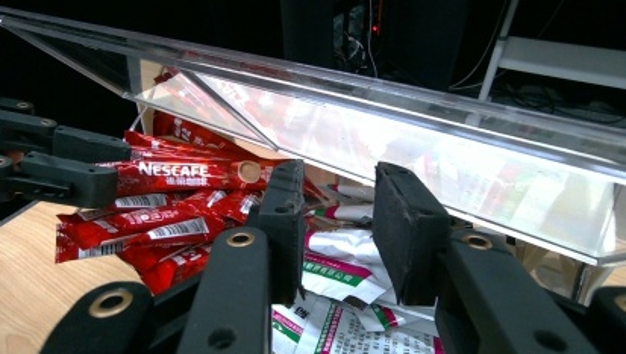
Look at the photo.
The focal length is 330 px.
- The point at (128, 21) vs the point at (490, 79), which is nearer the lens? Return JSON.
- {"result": "point at (128, 21)"}
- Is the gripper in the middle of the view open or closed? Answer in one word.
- Open
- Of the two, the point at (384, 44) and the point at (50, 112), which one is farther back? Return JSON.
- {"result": "point at (384, 44)"}
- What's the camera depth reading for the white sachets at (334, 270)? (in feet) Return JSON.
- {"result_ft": 0.5}
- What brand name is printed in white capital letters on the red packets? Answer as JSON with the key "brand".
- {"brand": "NESCAFE"}
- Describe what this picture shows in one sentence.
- Black gripper jaws reach toward a pile of red and white packets next to a clear plastic panel on a light wooden surface.
